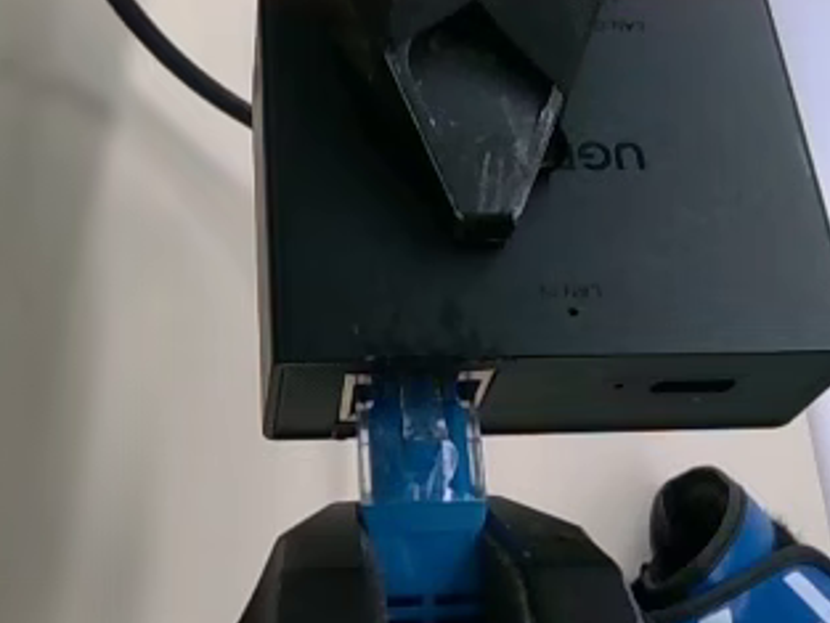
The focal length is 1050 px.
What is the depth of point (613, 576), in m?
0.081
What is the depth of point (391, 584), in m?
0.092
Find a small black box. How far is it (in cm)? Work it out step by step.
Pixel: (664, 287)
Edges: (262, 213), (824, 204)
Size in pixels = sqrt((824 - 262)^2 + (213 - 204)^2) = 562 px
Actual size ≈ 5.6 cm
Distance = focal length * actual size / size in pixels = 1050 * 5.6 / 562 = 10.5 cm
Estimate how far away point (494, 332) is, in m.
0.096
